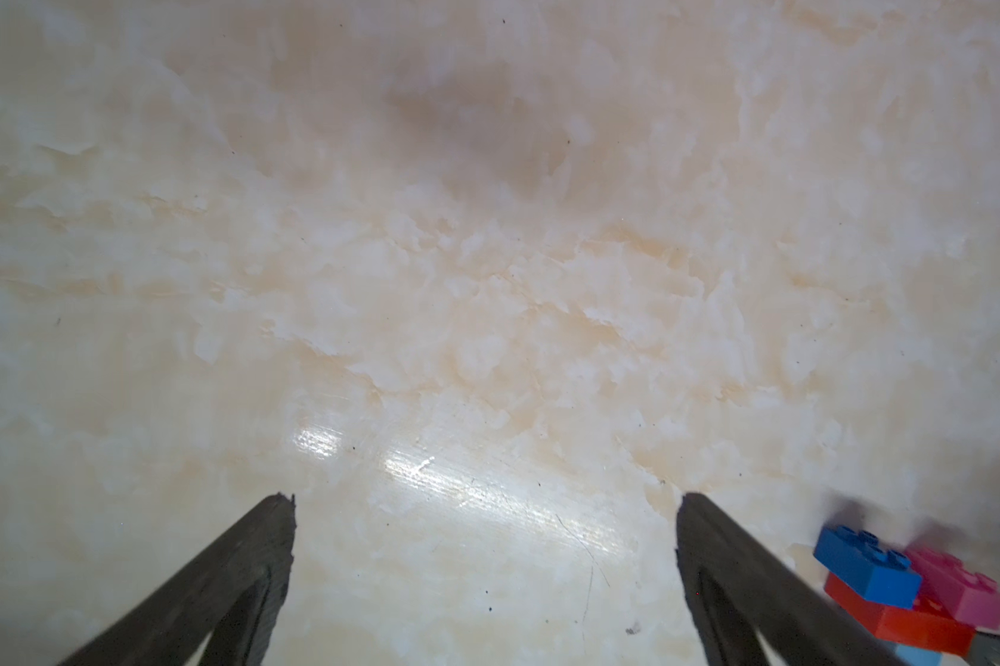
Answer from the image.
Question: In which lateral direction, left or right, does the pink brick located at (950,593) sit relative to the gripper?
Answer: right

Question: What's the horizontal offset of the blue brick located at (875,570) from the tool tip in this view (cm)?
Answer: 21.9 centimeters to the right

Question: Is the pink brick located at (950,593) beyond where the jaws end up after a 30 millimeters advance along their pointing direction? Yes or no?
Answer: yes

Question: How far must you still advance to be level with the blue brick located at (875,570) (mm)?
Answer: about 70 millimeters

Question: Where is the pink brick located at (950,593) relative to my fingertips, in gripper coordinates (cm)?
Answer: 26.9 centimeters to the right, then 15.6 centimeters down, then 6.9 centimeters forward

